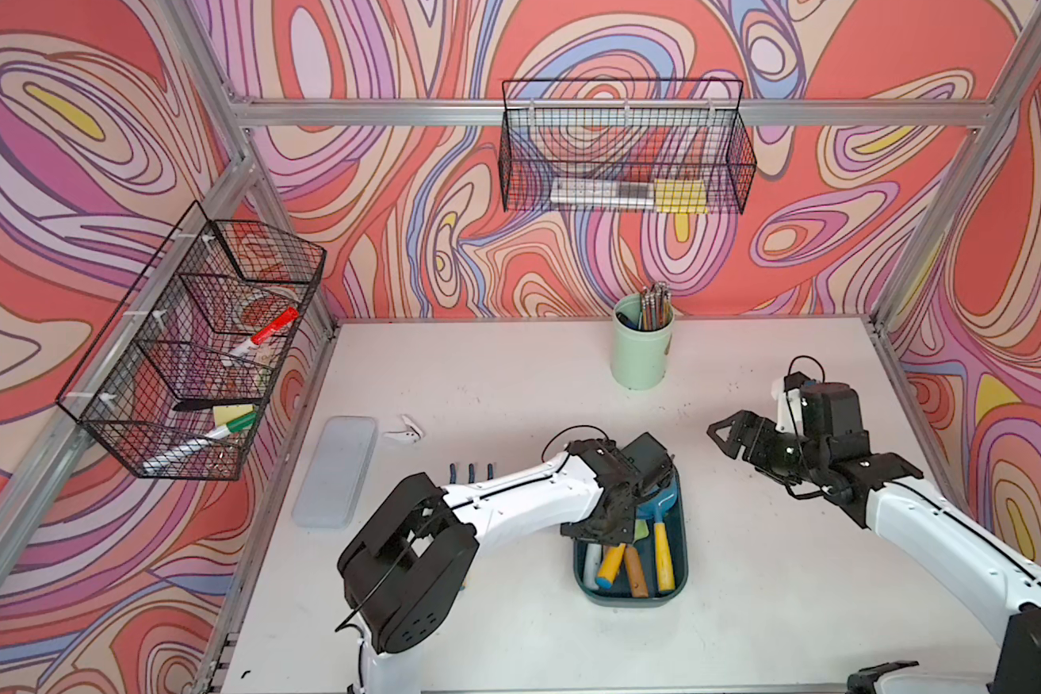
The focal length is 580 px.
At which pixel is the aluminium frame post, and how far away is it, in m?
(947, 212), 1.046 m
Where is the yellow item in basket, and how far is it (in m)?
(686, 195), 0.936 m
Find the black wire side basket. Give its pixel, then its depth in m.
(172, 388), 0.748 m
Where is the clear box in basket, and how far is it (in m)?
(625, 193), 0.835 m
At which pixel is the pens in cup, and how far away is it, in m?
(654, 308), 1.025 m
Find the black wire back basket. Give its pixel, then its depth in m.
(620, 145), 0.990 m
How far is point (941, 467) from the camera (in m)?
1.06
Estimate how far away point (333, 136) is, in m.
0.96
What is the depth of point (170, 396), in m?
0.75
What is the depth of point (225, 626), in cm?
89.1
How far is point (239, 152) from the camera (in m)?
0.94
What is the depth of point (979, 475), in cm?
98.4
